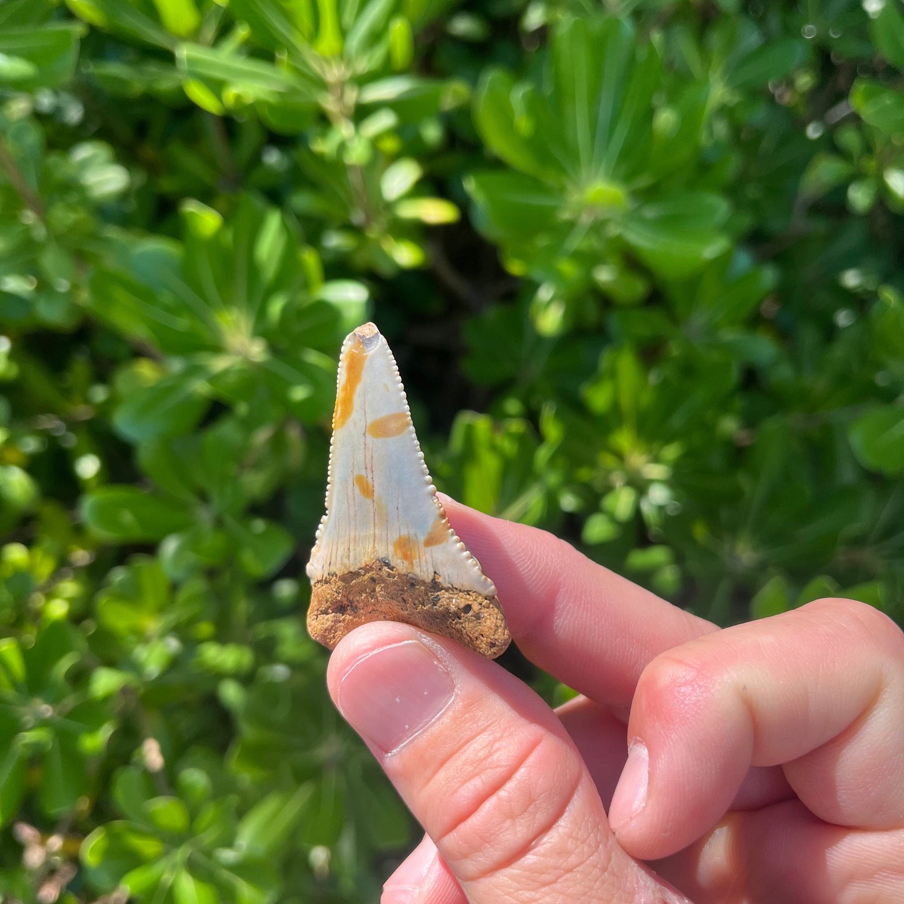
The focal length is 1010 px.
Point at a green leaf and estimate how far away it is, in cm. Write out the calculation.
Pixel: (244, 74)
Endpoints: (176, 54), (314, 96)
Size in the image = √((314 - 176)² + (96 - 54)²) = 144 px
True size ≈ 4.8 cm
Distance = focal length × true size / size in the image = 1010 × 4.8 / 144 = 33.7 cm
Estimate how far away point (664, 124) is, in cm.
37.8
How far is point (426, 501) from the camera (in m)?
0.251
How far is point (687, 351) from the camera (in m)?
0.424
